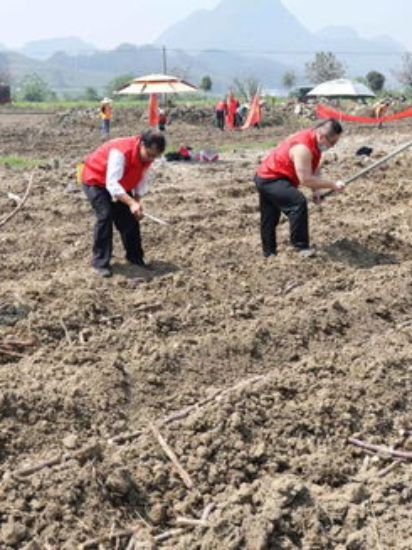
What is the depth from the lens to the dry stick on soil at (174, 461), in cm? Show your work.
Edges: (151, 425), (192, 488)
True size across the line of sight ≈ 36.3 cm
Size in the image = sqrt((192 - 151)^2 + (488 - 425)^2) = 75 px
Focal length ≈ 800 px
Distance from the camera = focal length * true size / size in the image = 800 * 36.3 / 75 = 387.2 cm
